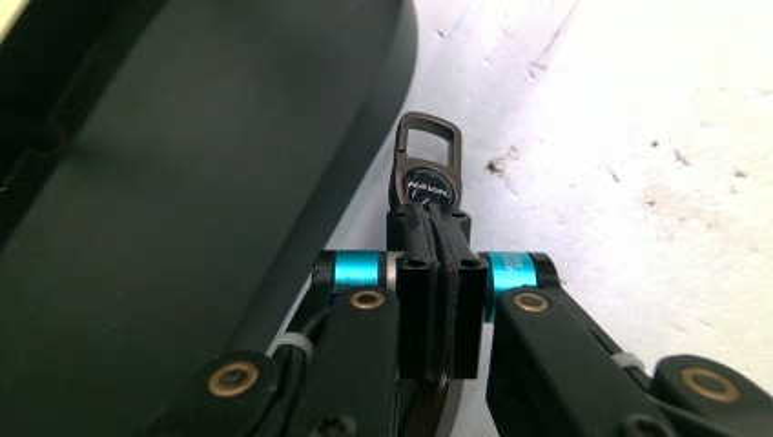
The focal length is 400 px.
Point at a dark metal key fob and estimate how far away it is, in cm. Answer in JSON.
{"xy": [425, 182], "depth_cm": 11.3}
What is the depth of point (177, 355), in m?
0.149
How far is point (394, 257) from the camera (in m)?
0.087
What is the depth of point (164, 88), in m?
0.175
